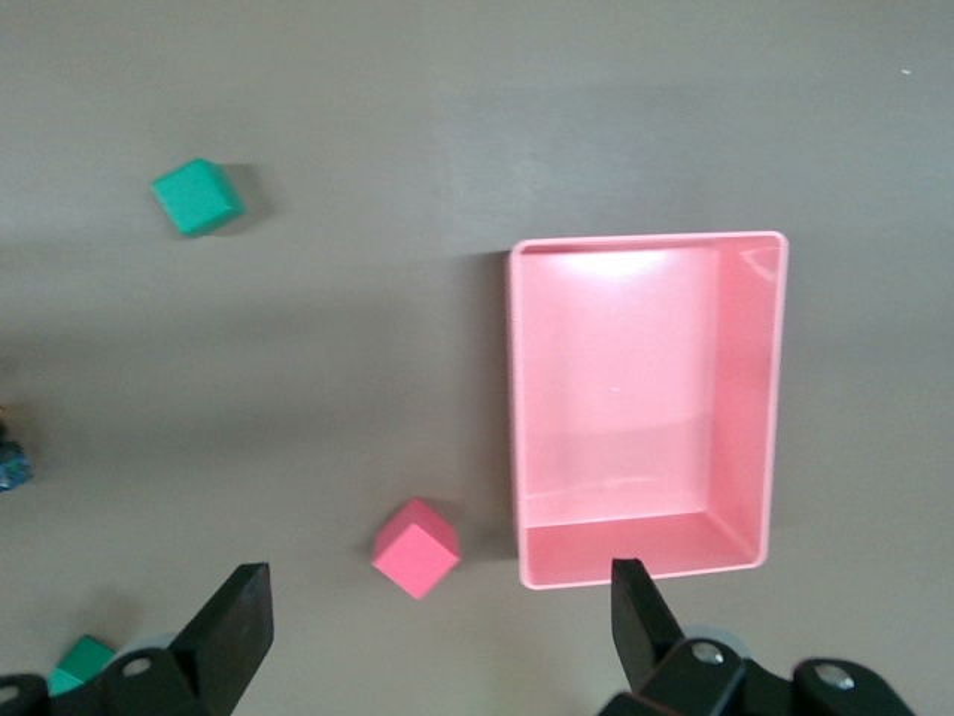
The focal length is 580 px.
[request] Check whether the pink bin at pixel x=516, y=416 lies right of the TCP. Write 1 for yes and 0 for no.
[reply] 1
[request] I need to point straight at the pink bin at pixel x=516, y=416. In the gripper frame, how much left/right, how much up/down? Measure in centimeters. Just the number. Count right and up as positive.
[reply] 4.7, -3.4
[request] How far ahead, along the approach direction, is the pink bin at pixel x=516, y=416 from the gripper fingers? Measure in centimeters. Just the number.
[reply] 36.3
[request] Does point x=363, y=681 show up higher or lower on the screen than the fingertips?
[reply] lower
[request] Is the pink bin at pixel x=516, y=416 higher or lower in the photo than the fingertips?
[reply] higher
